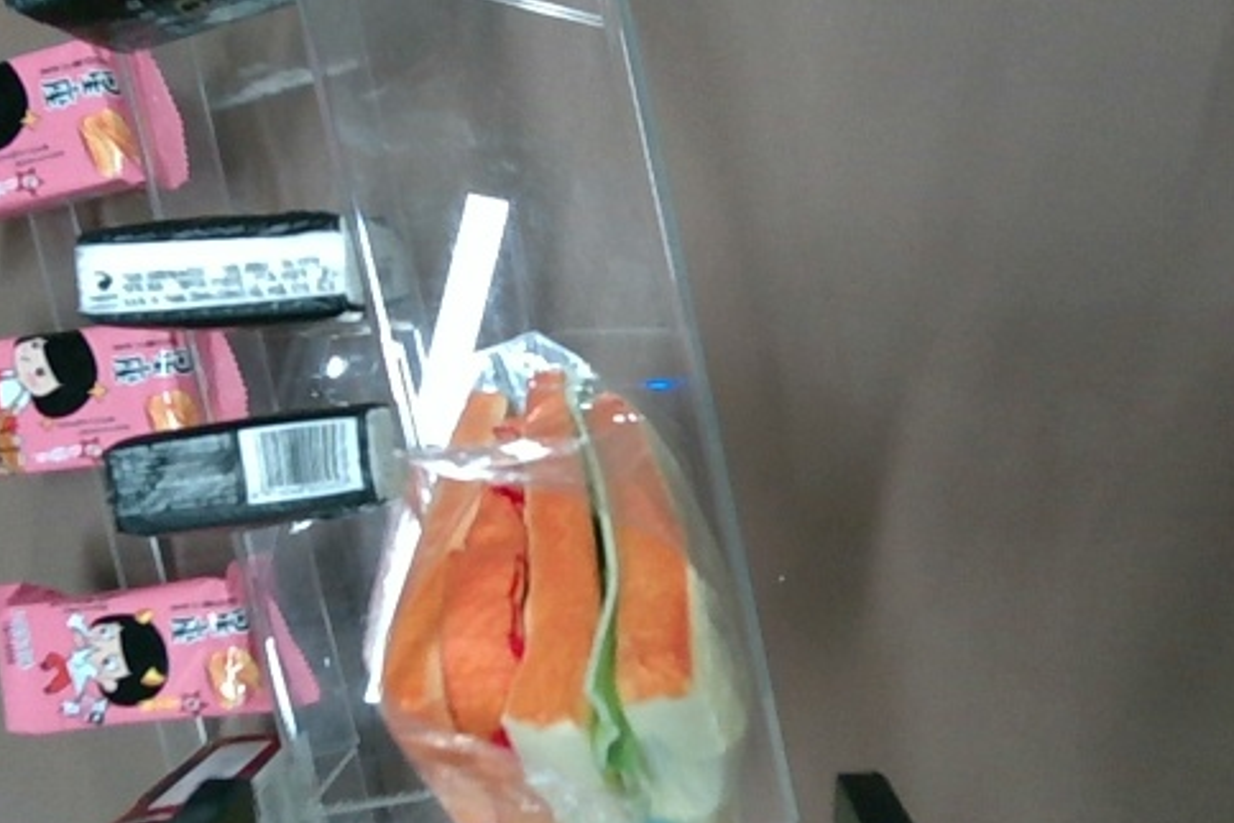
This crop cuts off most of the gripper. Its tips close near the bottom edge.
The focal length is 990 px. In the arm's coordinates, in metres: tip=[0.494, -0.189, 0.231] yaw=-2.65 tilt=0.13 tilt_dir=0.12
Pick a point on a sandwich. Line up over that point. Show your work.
Sandwich: at (553, 686)
Going straight down, the gripper lands at: (555, 784)
Gap right in the image ≈ 0.002 m
Gap up in the image ≈ 0.019 m
Image right, in the arm's axes = (cos(yaw), sin(yaw)) = (cos(-2.65), sin(-2.65)) = (-0.882, -0.472)
Image up, in the arm's axes = (-sin(yaw), cos(yaw)) = (0.472, -0.882)
Move = gap right × image right + gap up × image up = 0.002 × (-0.882, -0.472) + 0.019 × (0.472, -0.882) = (0.007, -0.018) m
Goal = tip + move = (0.494, -0.189) + (0.007, -0.018) = (0.501, -0.207) m
Distance to move = √(0.007² + (-0.018)²) = 0.019 m
Lined up already (within 0.02 m)? 0.019 < 0.02, so yes
